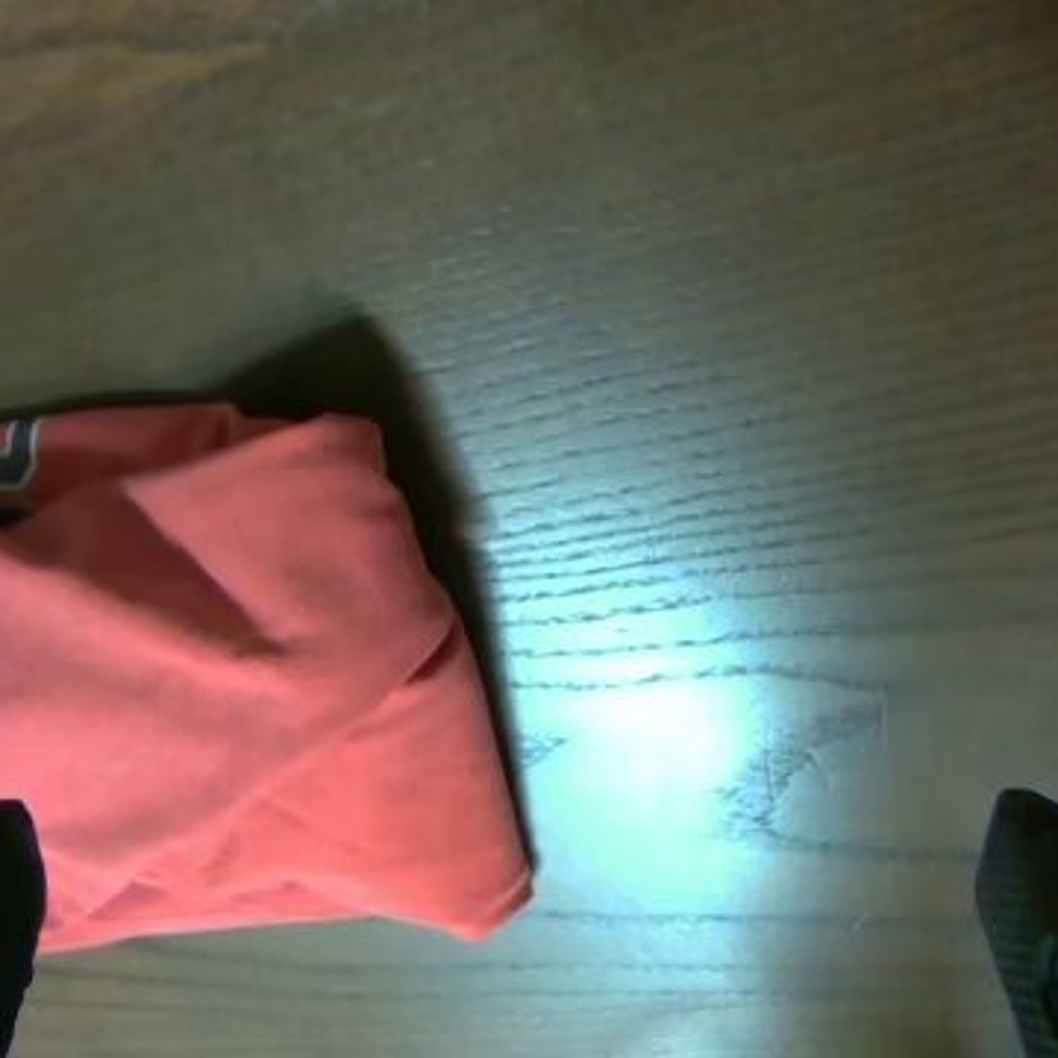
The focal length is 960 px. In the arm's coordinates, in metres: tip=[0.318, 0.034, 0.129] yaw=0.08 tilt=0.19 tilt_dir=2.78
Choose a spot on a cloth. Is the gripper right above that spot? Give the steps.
Cloth: pixel (168, 662)
Spot straight below the gripper: (609, 470)
Offset right in the image ≈ -0.099 m
Offset up in the image ≈ -0.042 m
Image right, in the arm's axes = (cos(yaw), sin(yaw)) = (cos(0.08), sin(0.08)) = (0.997, 0.080)
Image up, in the arm's axes = (-sin(yaw), cos(yaw)) = (-0.080, 0.997)
Move = offset right · image right + offset up · image up = -0.099 · (0.997, 0.080) + (-0.042) · (-0.080, 0.997) = (-0.095, -0.050) m
Target = tip + move = (0.318, 0.034) + (-0.095, -0.050) = (0.223, -0.016) m
Distance to move = √((-0.095)² + (-0.050)²) = 0.107 m
Lined up (within 0.02 m)? 0.107 ≥ 0.02, so no
